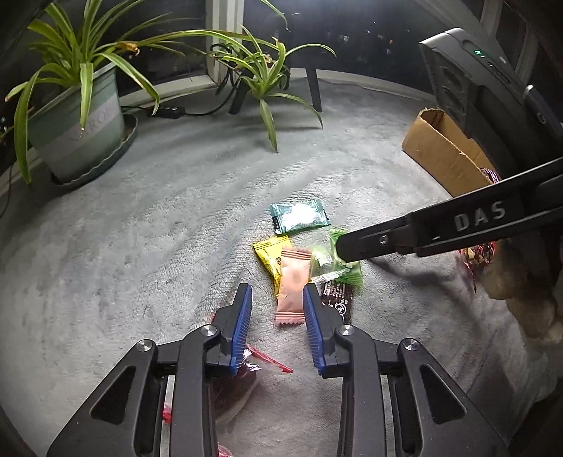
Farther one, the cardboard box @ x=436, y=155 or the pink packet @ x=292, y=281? Depth comparison of the cardboard box @ x=436, y=155 and the pink packet @ x=292, y=281: the farther is the cardboard box.
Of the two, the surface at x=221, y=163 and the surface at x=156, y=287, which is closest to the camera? Between the surface at x=156, y=287 and the surface at x=221, y=163, the nearer to the camera turns out to be the surface at x=156, y=287.
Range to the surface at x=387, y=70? Seen from the camera, the surface at x=387, y=70 lies at a depth of 15.3 inches.
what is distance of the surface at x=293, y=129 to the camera The surface at x=293, y=129 sits 9.4 inches from the camera.
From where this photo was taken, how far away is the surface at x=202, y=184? From the viewpoint of this photo, the surface at x=202, y=184 is 7.1 inches away.
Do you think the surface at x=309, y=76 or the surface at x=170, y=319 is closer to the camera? Of the surface at x=309, y=76 and the surface at x=170, y=319, the shallower in depth is the surface at x=170, y=319.
